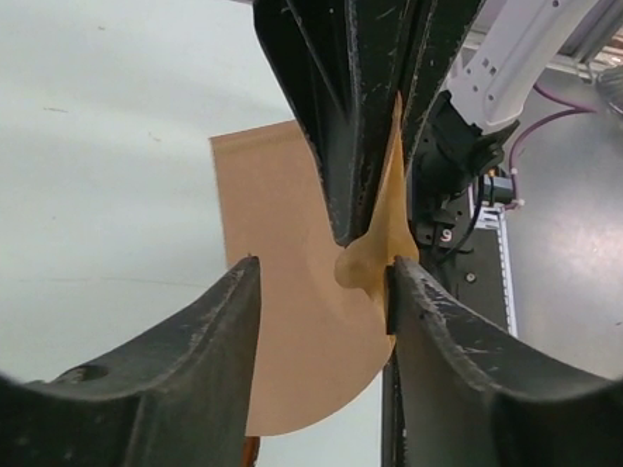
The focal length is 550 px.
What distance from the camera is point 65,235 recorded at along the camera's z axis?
1.821ft

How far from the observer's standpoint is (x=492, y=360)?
80 millimetres

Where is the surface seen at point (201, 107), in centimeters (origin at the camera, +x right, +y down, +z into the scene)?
(-13.2, -15.2, 65.9)

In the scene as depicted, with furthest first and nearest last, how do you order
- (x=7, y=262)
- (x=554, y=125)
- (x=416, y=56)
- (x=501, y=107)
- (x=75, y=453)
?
(x=554, y=125) → (x=7, y=262) → (x=501, y=107) → (x=416, y=56) → (x=75, y=453)

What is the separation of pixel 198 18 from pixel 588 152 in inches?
22.34

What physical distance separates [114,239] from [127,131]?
13.7 cm

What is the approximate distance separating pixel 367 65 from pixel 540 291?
56.2cm

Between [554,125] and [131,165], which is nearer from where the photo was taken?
[131,165]

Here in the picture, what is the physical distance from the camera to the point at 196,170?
0.618 meters

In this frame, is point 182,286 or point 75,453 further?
point 182,286

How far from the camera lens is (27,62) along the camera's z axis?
0.642 meters

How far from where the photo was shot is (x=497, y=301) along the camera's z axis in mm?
606

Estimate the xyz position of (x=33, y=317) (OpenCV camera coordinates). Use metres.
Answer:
(-0.254, 0.076, 0.514)

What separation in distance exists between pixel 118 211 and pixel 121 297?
0.095m

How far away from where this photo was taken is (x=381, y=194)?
15.7cm

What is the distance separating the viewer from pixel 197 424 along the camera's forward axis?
0.076m

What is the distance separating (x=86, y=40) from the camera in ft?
2.213

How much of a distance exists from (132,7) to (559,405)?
0.782 meters

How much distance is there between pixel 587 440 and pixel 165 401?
0.043m

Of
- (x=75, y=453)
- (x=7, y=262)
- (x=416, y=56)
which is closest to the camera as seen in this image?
(x=75, y=453)

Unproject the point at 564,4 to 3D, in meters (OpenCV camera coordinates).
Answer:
(0.191, -0.172, 0.396)

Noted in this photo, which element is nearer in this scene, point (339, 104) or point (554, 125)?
point (339, 104)

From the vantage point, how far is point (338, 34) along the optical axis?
0.460 feet
